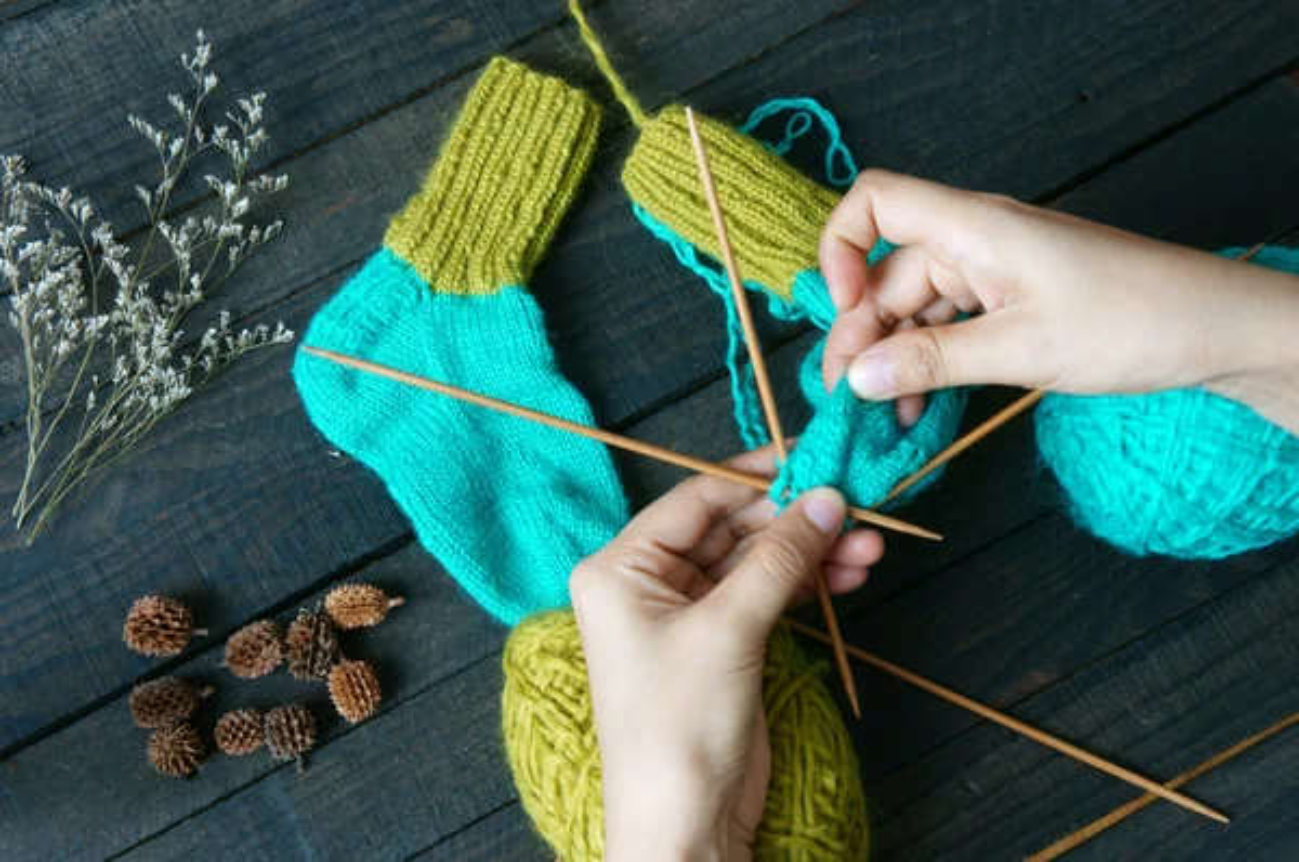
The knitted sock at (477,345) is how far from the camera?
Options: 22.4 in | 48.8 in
22.4 in
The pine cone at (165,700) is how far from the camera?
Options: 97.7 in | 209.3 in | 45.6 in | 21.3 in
21.3 in
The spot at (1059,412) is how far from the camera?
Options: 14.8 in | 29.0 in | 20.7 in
20.7 in
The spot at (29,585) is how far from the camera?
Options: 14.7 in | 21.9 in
21.9 in
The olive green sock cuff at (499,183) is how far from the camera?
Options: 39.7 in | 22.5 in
22.5 in
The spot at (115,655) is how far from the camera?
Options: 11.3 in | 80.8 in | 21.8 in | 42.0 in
21.8 in
